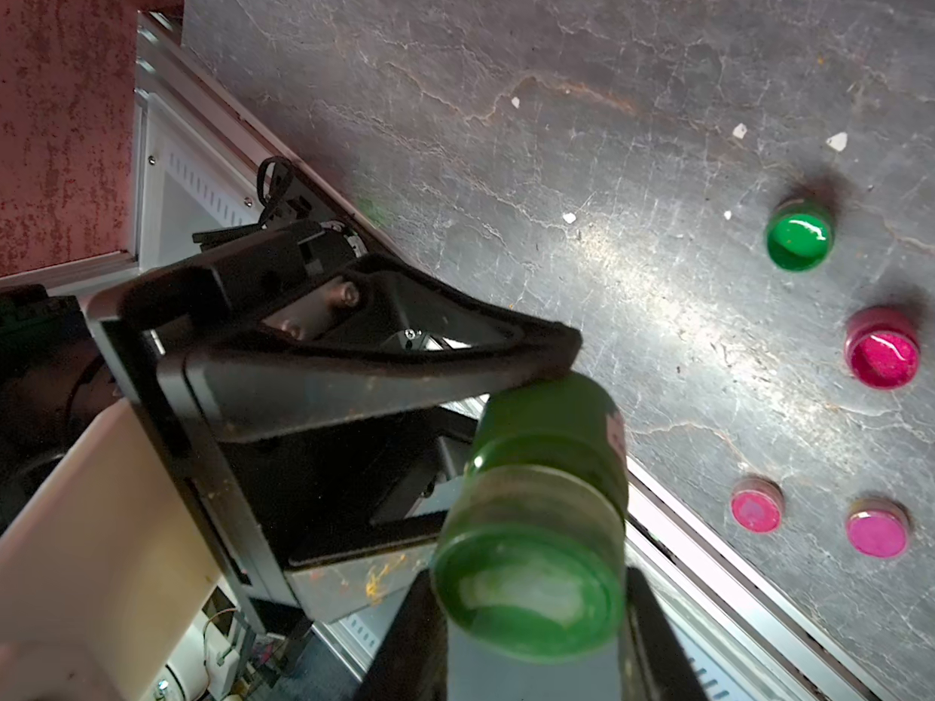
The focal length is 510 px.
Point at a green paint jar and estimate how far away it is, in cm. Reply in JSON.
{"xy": [530, 544], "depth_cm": 7.9}
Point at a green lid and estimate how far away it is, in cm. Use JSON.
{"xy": [801, 224], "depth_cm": 25.5}
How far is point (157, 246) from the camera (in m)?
0.602
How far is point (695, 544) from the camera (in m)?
0.381
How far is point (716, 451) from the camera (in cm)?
34.9
